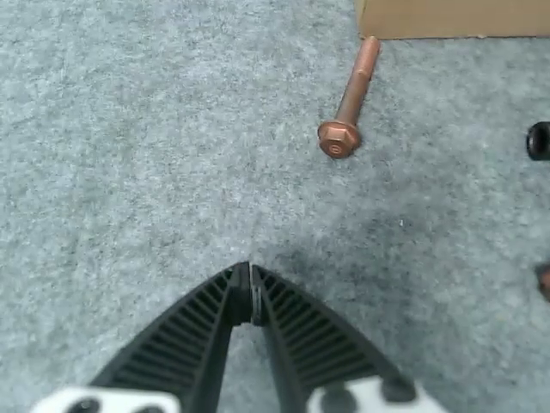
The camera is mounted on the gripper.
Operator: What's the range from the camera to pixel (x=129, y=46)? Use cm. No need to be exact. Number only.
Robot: 22
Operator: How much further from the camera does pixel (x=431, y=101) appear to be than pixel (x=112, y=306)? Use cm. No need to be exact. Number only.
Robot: 3
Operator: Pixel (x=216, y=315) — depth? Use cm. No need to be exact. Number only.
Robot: 10
